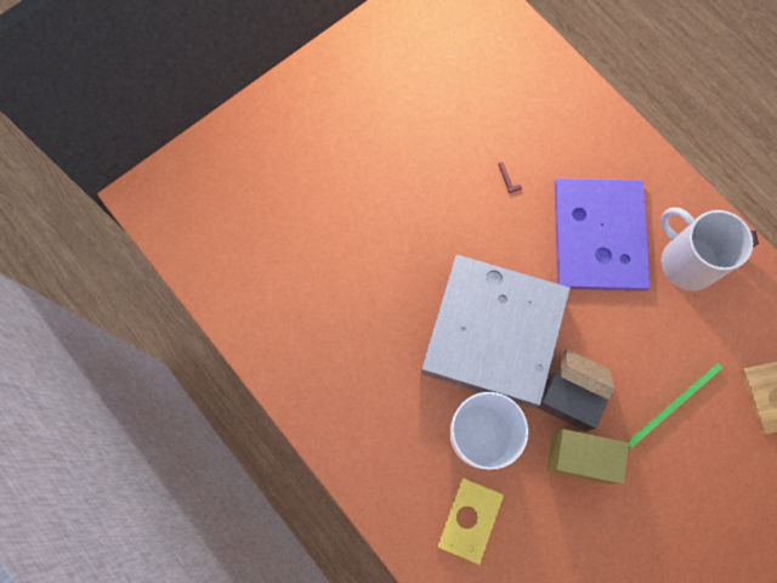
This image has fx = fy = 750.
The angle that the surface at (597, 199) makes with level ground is 0 degrees.
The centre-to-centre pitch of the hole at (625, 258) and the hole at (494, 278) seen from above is 0.198 m.
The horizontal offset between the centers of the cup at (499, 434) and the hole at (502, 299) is 0.186 m.
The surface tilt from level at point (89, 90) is 90 degrees.
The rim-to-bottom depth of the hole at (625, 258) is 0.008 m.
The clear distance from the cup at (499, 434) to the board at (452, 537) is 0.020 m.
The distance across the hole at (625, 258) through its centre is 0.016 m.
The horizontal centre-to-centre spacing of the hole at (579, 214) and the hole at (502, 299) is 0.183 m.
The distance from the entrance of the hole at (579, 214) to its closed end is 0.013 m.
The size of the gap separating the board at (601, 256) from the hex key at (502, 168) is 0.050 m.
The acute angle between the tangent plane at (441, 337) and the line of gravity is 90 degrees.
